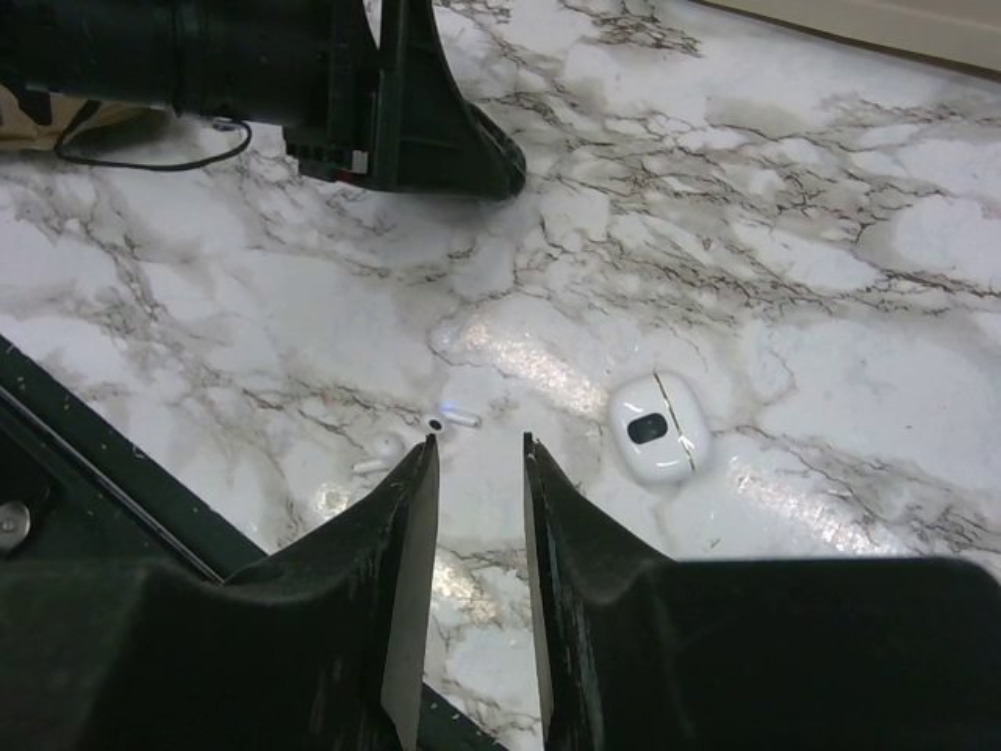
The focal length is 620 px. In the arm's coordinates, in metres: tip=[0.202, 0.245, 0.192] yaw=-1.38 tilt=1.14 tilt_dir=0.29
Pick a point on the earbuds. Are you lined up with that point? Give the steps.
Earbuds: at (451, 420)
Where the gripper would land if it went straight down: (564, 504)
Error right in the picture ≈ -0.060 m
Error up in the picture ≈ 0.046 m
Picture right, in the arm's axes = (cos(yaw), sin(yaw)) = (cos(-1.38), sin(-1.38)) = (0.190, -0.982)
Picture up, in the arm's axes = (-sin(yaw), cos(yaw)) = (0.982, 0.190)
Move = error right × picture right + error up × picture up = -0.060 × (0.190, -0.982) + 0.046 × (0.982, 0.190) = (0.034, 0.068) m
New position = tip + move = (0.202, 0.245) + (0.034, 0.068) = (0.236, 0.313) m
Distance to move = √(0.034² + 0.068²) = 0.076 m
Lined up (within 0.02 m)? 0.076 ≥ 0.02, so no
